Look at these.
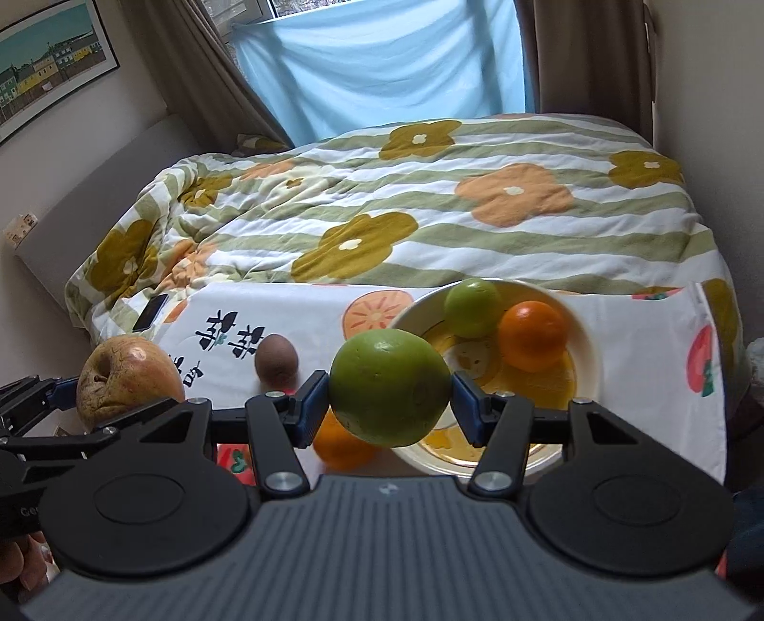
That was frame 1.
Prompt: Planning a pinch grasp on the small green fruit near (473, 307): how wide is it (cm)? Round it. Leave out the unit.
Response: 5

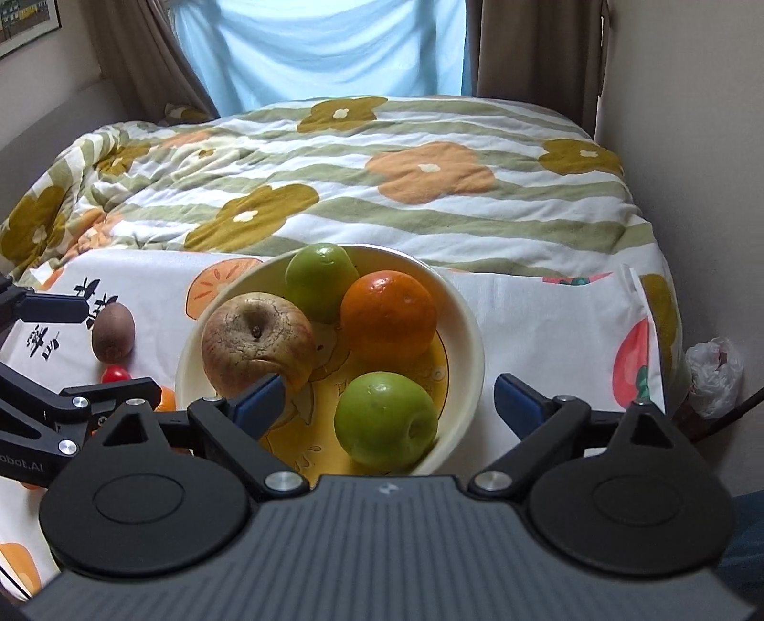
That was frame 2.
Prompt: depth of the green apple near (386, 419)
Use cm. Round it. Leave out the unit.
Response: 16

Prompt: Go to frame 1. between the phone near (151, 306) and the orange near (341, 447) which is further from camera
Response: phone

